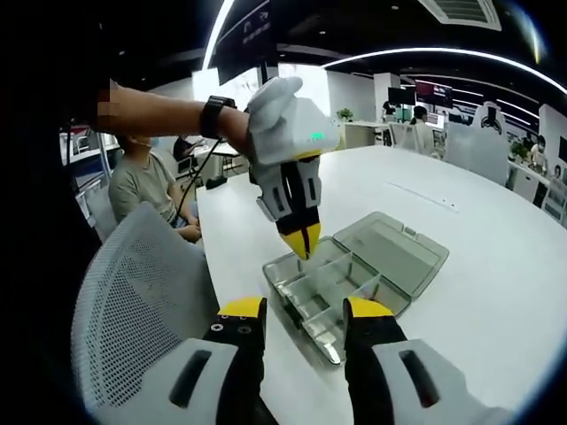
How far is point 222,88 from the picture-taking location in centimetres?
328.7

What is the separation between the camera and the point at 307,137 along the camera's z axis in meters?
0.137

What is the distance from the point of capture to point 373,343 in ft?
0.199

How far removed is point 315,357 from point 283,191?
195mm

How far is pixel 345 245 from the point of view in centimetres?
26.5

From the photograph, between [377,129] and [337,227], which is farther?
[377,129]

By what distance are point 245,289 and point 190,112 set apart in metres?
0.266

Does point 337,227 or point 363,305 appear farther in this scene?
point 337,227

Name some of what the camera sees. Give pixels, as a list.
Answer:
- box (338, 299)

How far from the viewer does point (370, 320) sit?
0.257 ft

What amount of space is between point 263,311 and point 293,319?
0.363 feet

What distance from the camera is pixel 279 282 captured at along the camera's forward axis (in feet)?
0.878

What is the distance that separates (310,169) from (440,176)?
2.392 ft

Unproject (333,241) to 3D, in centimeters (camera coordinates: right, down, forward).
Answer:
(5.5, 3.8, 28.3)

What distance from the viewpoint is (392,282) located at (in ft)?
0.648

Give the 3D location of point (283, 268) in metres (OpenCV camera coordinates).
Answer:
(-0.020, 0.075, 0.262)

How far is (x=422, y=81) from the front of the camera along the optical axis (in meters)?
1.854

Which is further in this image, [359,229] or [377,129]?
[377,129]
